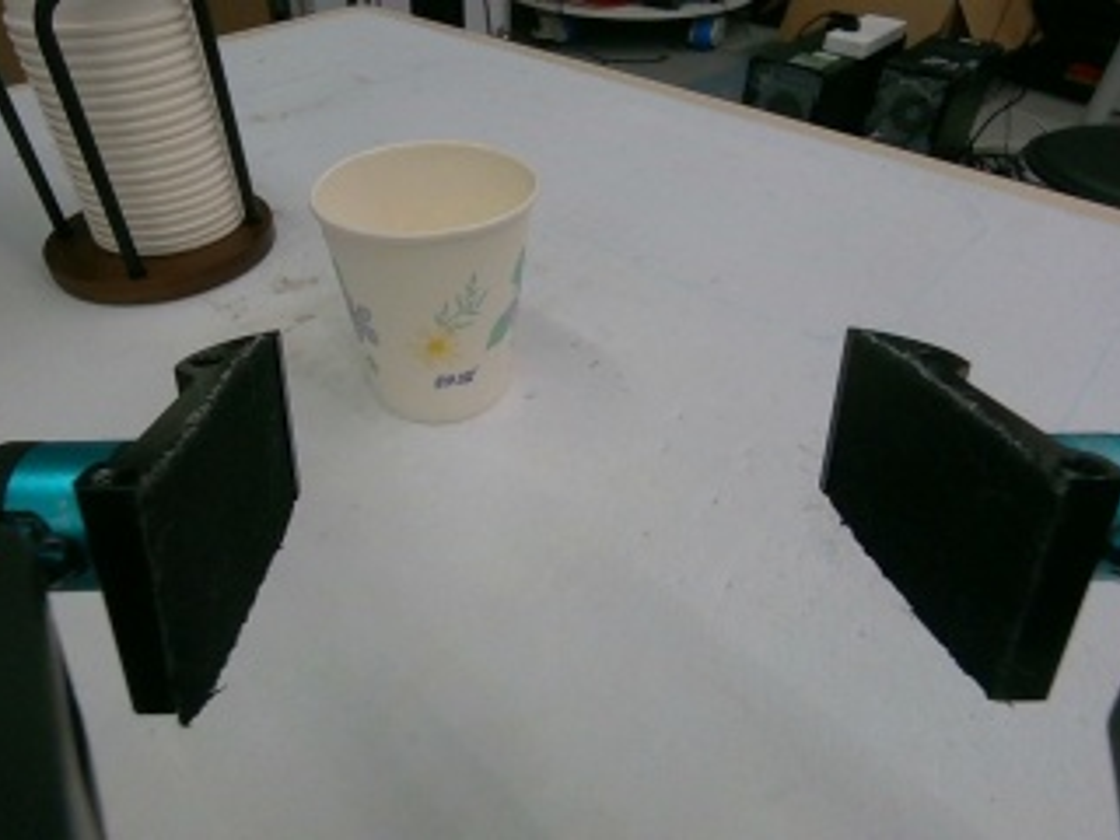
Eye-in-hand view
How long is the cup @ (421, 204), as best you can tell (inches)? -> 3.8 inches
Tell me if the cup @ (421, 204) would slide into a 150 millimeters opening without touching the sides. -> Yes
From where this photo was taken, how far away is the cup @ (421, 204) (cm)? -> 27.3 centimeters
